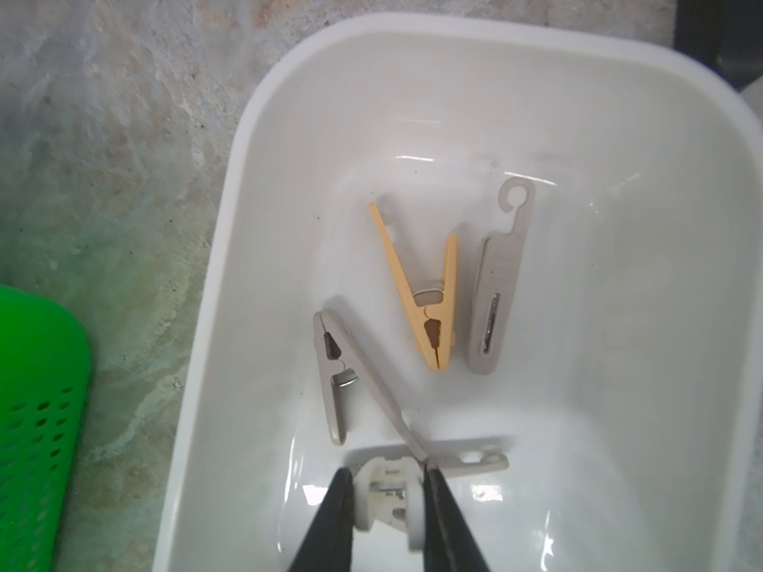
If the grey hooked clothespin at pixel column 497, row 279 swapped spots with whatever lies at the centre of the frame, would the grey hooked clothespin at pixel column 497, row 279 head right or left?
left

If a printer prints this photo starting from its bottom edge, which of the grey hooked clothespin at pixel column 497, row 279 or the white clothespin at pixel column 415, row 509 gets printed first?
the white clothespin

